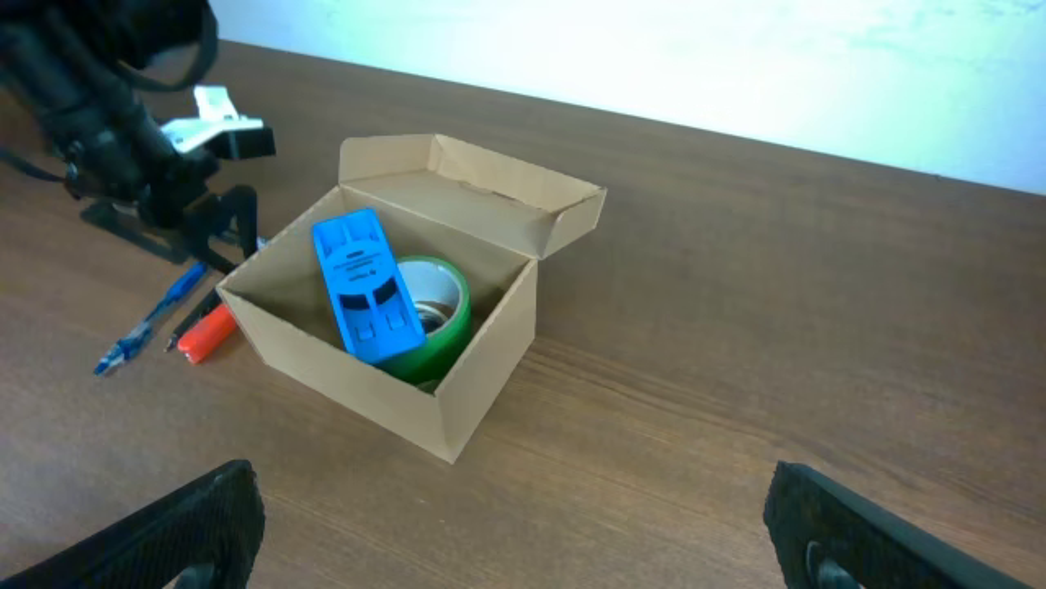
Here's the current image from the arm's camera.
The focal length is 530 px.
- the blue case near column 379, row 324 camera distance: 14.6 in
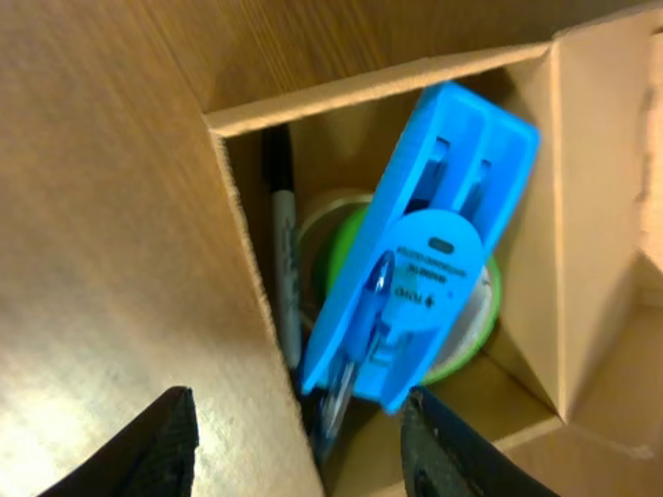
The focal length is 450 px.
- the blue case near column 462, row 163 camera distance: 7.1 in
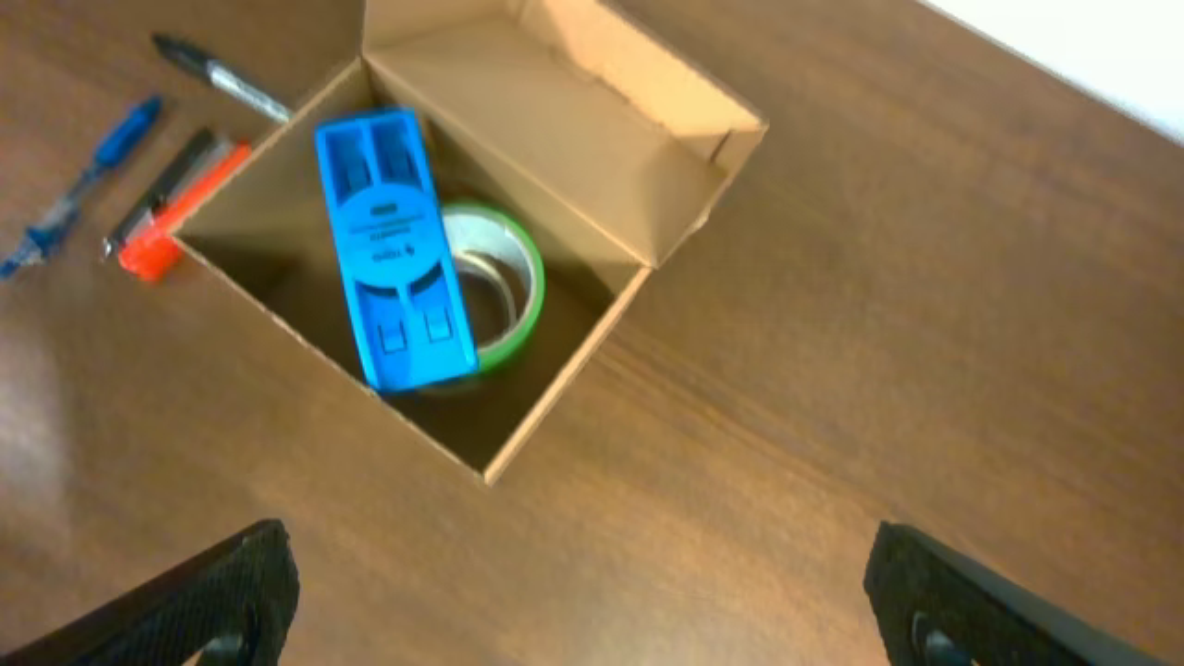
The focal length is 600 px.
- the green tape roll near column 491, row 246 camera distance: 14.0 in
